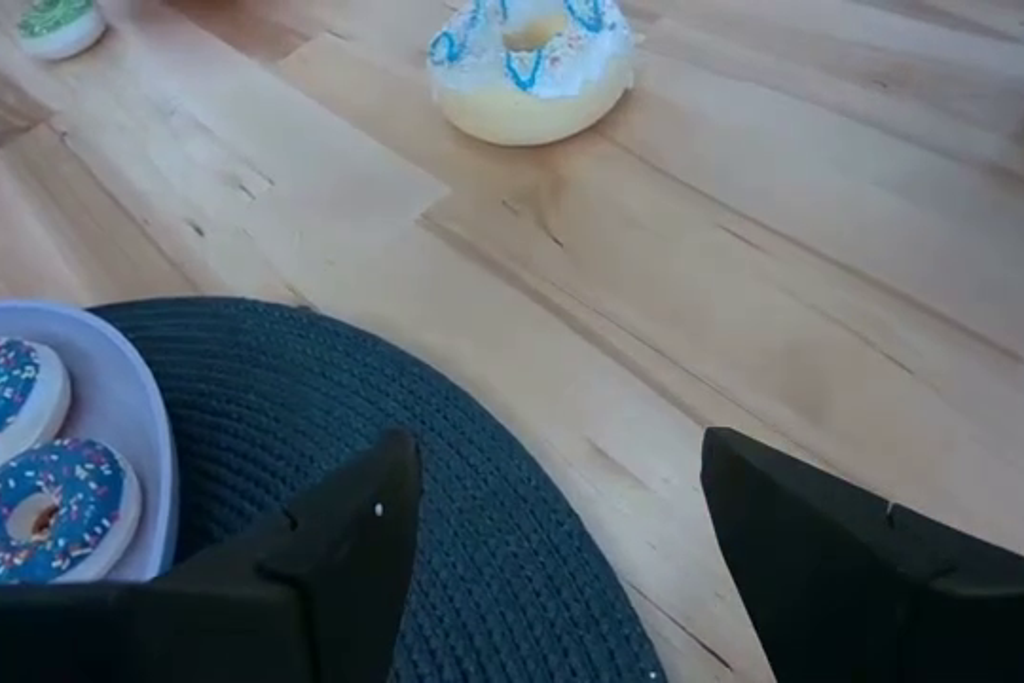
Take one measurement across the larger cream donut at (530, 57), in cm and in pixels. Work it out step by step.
Actual size ≈ 7.8 cm
Edges: (429, 73), (632, 73)
Size in pixels = 632 − 429 = 203 px
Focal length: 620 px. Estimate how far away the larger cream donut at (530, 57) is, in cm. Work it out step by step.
Depth = focal length × actual size ÷ size in pixels = 620 × 7.8 ÷ 203 = 23.8 cm
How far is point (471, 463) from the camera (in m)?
0.174
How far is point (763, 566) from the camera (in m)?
0.086
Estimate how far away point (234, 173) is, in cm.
27.1
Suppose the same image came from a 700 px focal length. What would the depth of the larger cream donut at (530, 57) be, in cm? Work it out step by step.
Depth = focal length × actual size ÷ size in pixels = 700 × 7.8 ÷ 203 = 26.9 cm
